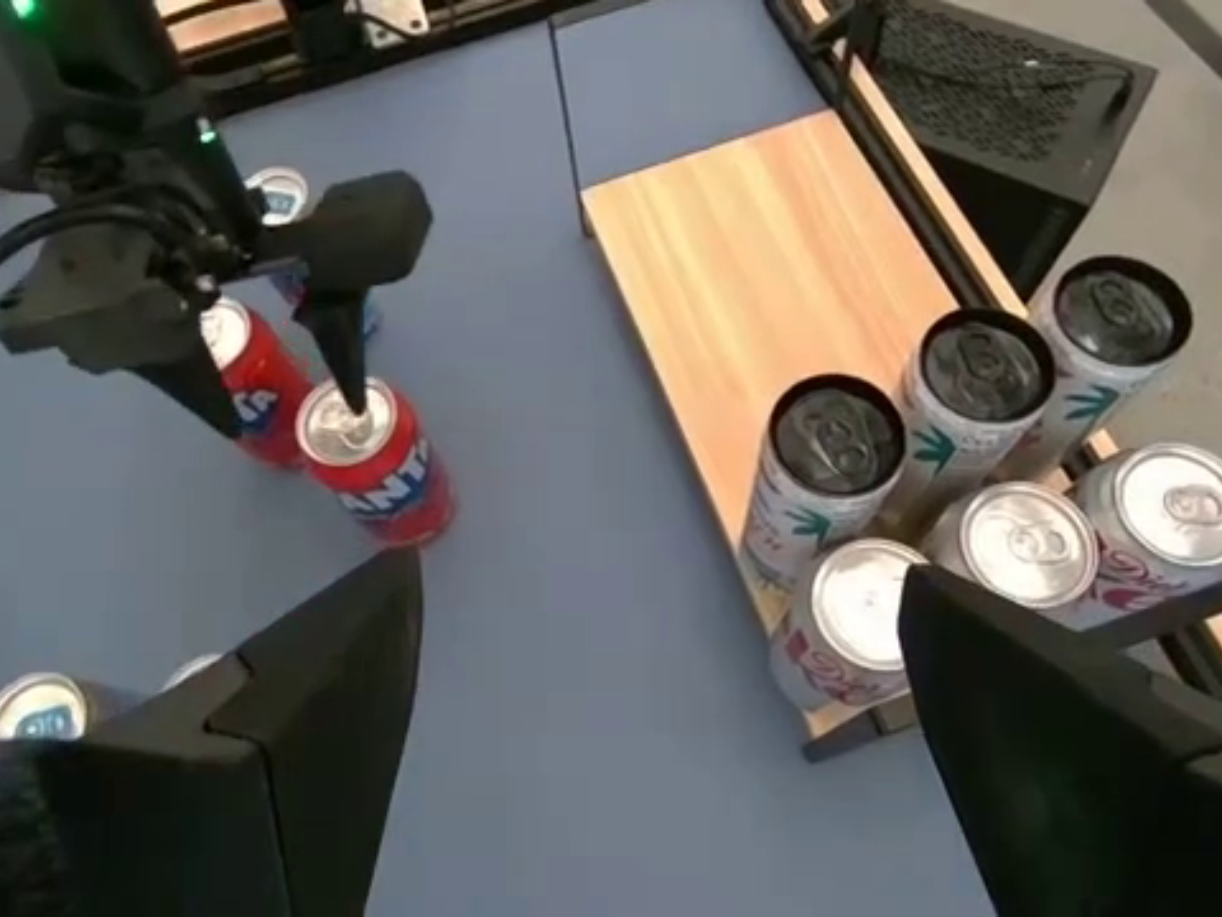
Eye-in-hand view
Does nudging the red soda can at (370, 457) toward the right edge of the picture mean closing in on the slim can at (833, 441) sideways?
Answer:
yes
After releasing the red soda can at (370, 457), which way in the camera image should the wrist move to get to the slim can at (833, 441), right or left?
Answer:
right
